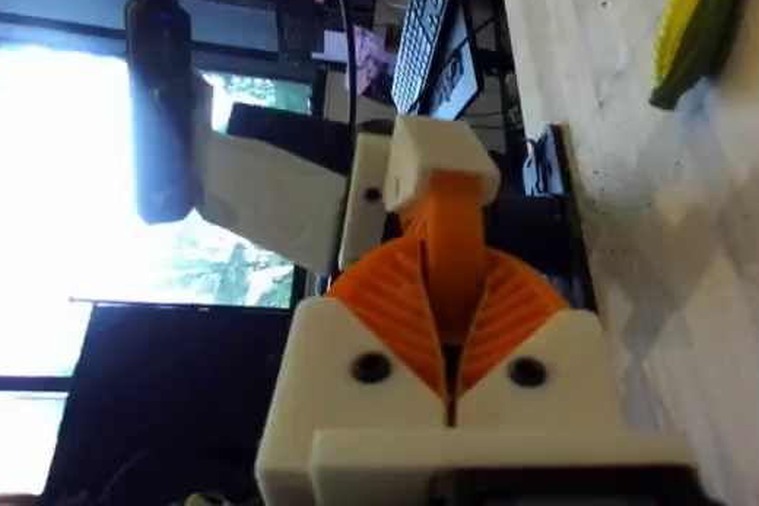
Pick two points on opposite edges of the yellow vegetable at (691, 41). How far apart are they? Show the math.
Real size ≈ 3.2 cm
Endpoints: (660, 31), (718, 50)
Apparent size = √((718 − 660)² + (50 − 31)²) = 61 px
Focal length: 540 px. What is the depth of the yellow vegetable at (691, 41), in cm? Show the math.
Depth = focal length × real size / apparent size = 540 × 3.2 / 61 = 28.3 cm
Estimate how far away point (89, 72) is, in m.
2.95
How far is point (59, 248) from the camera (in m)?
2.42
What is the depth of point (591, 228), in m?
0.41
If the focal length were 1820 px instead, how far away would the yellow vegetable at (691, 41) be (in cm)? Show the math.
Depth = focal length × real size / apparent size = 1820 × 3.2 / 61 = 95.5 cm
